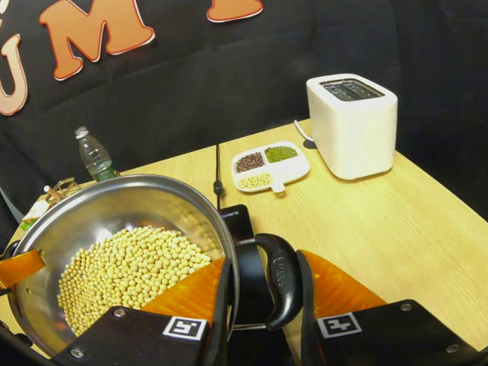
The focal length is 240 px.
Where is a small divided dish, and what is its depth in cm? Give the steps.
Location: (278, 172)
Endpoints: (233, 178), (307, 160)
Size in the image = √((307 − 233)² + (178 − 160)²) = 76 px
True size ≈ 15.8 cm
Distance = focal length × true size / size in the image = 240 × 15.8 / 76 = 49.9 cm
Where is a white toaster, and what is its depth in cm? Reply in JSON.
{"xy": [352, 105], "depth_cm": 33.3}
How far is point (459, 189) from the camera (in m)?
0.631
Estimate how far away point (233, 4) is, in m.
0.559
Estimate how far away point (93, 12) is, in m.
0.466
